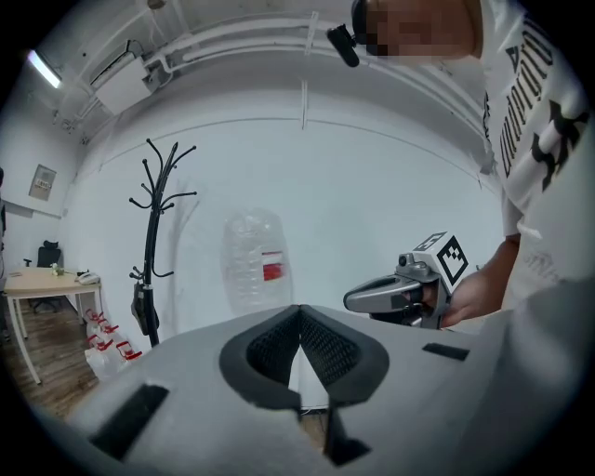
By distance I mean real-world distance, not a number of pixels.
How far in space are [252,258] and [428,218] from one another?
49.47 inches

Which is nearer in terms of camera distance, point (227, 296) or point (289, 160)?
point (227, 296)

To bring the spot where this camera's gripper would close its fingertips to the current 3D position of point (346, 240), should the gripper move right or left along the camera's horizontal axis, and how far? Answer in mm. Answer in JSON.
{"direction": "right", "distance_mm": 272}

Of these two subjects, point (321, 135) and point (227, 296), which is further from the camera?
point (321, 135)

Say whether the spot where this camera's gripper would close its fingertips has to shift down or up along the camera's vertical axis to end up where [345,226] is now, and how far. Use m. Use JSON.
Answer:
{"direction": "up", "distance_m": 0.114}

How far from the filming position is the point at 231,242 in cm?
48.6

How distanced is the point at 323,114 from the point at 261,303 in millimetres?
1378

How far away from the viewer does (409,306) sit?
144 millimetres

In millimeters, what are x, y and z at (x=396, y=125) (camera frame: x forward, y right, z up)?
(999, 972, 1094)

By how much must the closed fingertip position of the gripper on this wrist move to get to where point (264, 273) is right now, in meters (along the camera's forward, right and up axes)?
(0.380, -0.129, -0.081)

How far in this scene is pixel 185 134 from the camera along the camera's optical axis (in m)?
0.84

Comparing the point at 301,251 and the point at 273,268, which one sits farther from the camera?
the point at 301,251

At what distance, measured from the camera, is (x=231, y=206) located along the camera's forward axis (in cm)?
77.4

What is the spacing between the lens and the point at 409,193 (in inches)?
34.56

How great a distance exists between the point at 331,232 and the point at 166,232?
3.433 ft

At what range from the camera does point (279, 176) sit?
82.2cm

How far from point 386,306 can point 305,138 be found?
3.517 ft

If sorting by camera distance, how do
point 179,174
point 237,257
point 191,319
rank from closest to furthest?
point 237,257 < point 191,319 < point 179,174

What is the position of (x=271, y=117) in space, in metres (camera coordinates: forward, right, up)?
(0.898, -0.211, 0.935)

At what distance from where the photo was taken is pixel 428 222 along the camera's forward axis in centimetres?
85.4

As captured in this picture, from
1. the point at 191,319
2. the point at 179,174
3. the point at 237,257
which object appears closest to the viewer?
the point at 237,257

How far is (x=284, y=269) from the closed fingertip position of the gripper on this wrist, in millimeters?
472

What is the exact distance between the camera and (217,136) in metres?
0.85

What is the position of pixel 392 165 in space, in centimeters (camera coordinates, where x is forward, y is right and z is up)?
(90.5, 73.8, 55.2)

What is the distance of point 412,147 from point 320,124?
0.90m

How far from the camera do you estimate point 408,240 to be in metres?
0.82

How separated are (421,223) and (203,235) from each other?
1486mm
